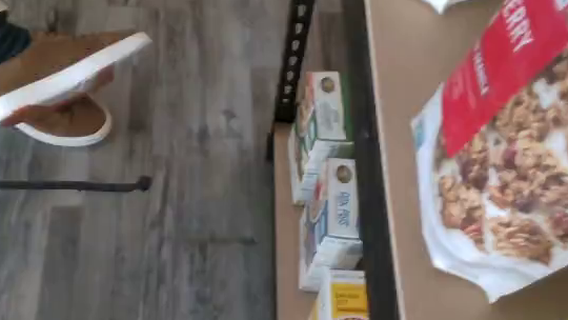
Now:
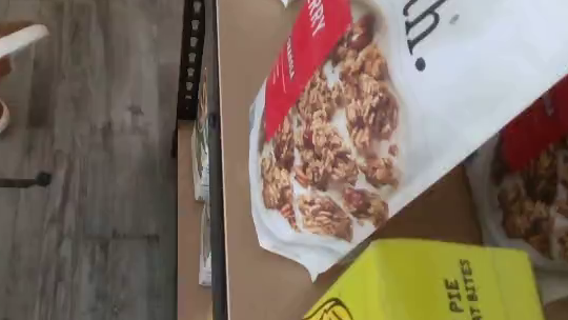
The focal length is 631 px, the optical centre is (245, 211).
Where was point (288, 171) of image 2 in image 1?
[480, 190]
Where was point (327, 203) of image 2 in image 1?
[527, 226]
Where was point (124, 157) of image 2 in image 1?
[220, 161]
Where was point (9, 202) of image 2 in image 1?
[112, 206]
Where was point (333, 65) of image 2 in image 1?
[549, 84]
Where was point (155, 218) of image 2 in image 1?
[251, 222]
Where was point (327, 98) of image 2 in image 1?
[540, 117]
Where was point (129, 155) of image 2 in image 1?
[225, 159]
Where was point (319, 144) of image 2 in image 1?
[525, 165]
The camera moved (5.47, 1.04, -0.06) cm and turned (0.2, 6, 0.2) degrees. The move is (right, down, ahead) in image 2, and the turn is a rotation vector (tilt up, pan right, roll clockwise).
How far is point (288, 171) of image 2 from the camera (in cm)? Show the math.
Same point in image 1: (480, 190)
Lens distortion: small
Corrected for the turn = (480, 190) rotated by (-0.2, -6, -0.2) degrees = (407, 192)
Disparity in x = 407 - 288 = 119 px
Pixels from centre = 407 - 245 = 162 px
Depth = (focal length * move right - pixels from centre * move ahead) / disparity = (631 * 5.47 - 162 * (-0.06)) / 119 = (3451.57 - (-9.72)) / 119 = 3461.29 / 119 = 29.1 cm
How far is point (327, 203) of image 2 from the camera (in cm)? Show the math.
Same point in image 1: (527, 226)
Lens distortion: small
Corrected for the turn = (527, 226) rotated by (-0.2, -6, -0.2) degrees = (451, 227)
Disparity in x = 451 - 327 = 124 px
Pixels from centre = 451 - 245 = 206 px
Depth = (focal length * move right - pixels from centre * move ahead) / disparity = (631 * 5.47 - 206 * (-0.06)) / 124 = (3451.57 - (-12.36)) / 124 = 3463.93 / 124 = 27.9 cm
